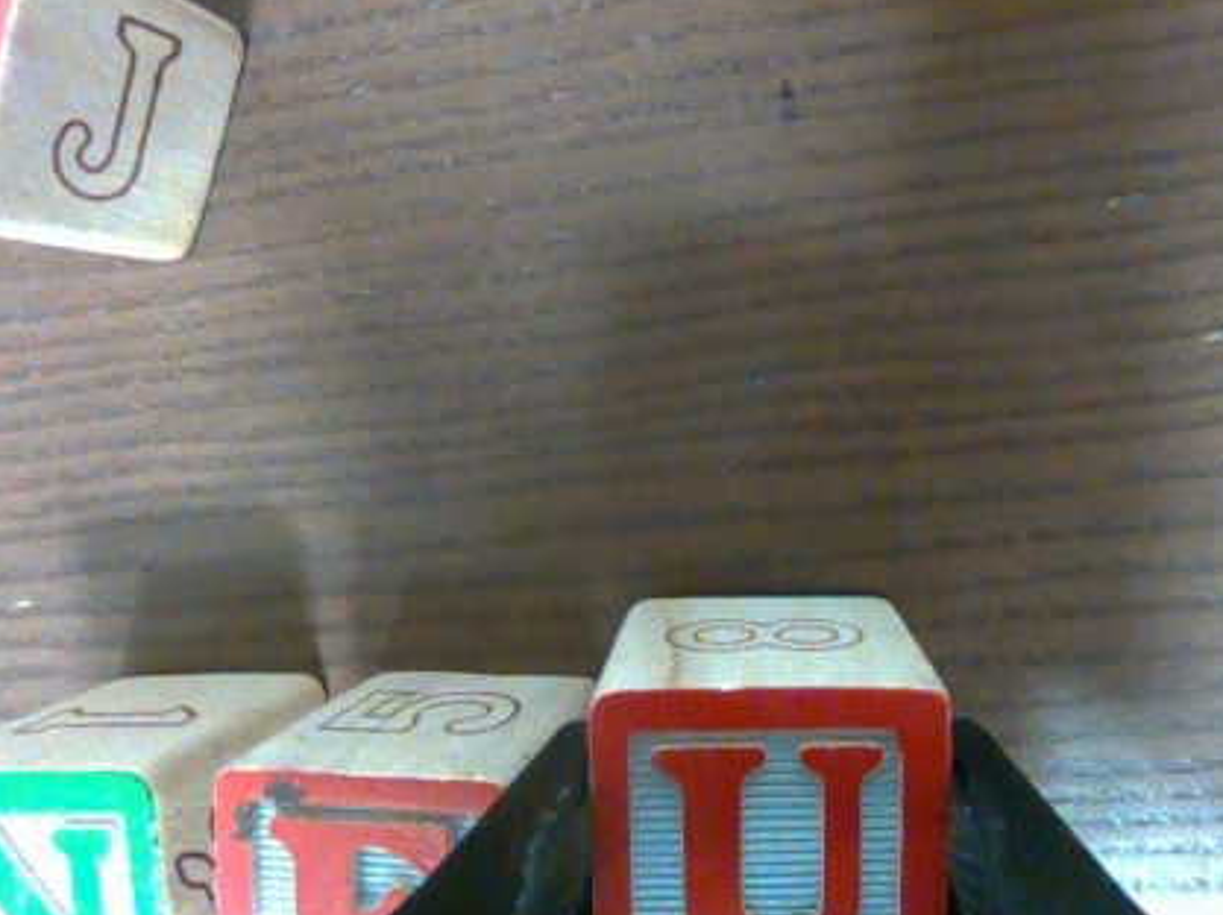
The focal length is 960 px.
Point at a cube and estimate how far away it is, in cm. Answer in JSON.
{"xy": [775, 711], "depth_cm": 7.8}
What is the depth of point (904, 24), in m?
0.104
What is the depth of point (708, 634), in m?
0.095
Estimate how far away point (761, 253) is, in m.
0.108
